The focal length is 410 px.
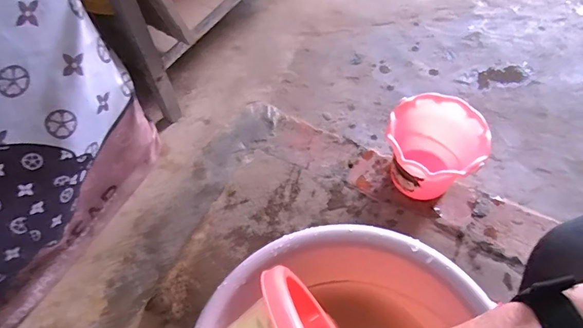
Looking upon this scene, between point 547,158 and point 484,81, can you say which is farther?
point 484,81

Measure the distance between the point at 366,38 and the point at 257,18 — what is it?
0.949 feet

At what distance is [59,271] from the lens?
2.403 ft

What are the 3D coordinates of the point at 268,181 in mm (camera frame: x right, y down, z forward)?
(-45, 35, 813)

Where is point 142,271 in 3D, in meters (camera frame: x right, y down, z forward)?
(-0.270, 0.195, 0.742)

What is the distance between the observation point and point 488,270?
700 millimetres

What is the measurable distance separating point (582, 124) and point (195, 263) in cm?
86.3

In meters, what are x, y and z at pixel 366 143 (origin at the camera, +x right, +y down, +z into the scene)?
(0.159, -0.044, 0.871)

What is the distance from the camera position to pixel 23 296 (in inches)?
27.16

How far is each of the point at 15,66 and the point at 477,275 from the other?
29.43 inches

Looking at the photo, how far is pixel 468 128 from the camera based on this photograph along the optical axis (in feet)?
2.392

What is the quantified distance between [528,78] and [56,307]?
3.536ft

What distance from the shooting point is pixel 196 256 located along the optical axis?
75.9 centimetres

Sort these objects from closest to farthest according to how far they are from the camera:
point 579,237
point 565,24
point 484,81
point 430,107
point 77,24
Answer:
point 579,237 < point 77,24 < point 430,107 < point 484,81 < point 565,24

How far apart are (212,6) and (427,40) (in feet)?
1.766

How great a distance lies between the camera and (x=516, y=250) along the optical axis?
0.720 meters

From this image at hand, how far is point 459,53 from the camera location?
1007 millimetres

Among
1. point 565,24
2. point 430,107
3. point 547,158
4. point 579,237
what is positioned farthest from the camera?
point 565,24

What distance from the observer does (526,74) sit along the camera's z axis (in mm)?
949

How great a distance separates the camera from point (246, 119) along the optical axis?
0.889 metres

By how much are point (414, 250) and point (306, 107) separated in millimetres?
543

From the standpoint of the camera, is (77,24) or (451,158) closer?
(77,24)
